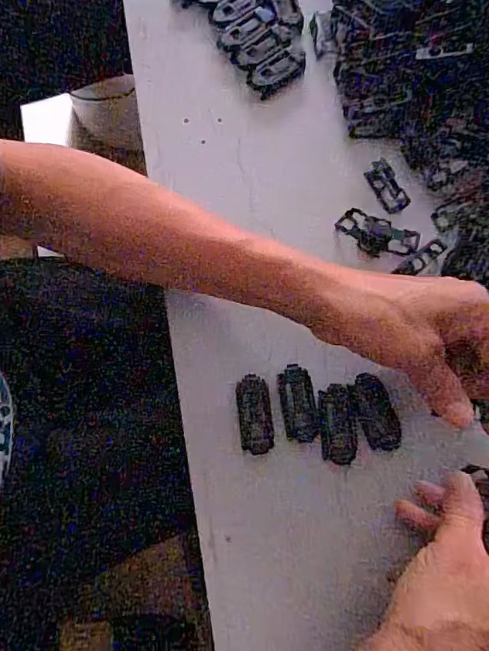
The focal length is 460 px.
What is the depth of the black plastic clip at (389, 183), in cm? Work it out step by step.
Opposite edges: (372, 162), (401, 212)
Real span ≈ 4.4 cm
Span in pixels = sqrt((401 - 372)^2 + (212 - 162)^2) = 58 px
Distance from the camera = focal length * real span / span in pixels = 460 * 4.4 / 58 = 34.9 cm
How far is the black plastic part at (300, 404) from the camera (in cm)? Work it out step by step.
Opposite edges: (291, 364), (305, 443)
Real span ≈ 5.5 cm
Span in pixels = sqrt((305 - 291)^2 + (443 - 364)^2) = 80 px
Distance from the camera = focal length * real span / span in pixels = 460 * 5.5 / 80 = 31.6 cm
